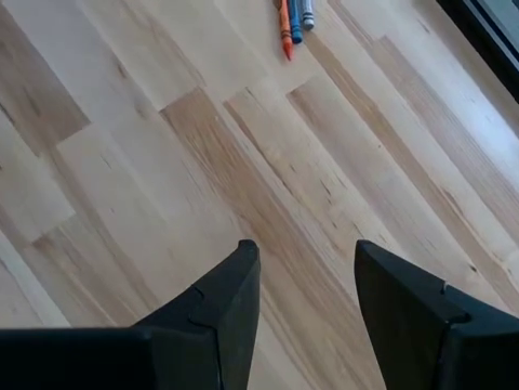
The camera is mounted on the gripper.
Operator: The orange crayon — how far ahead of the fingertips along the approach axis?
Robot: approx. 22.3 cm
Operator: In the image from the wrist camera, what shift lines the gripper up on the orange crayon?
Robot: 0.6 cm to the left, 8.1 cm up
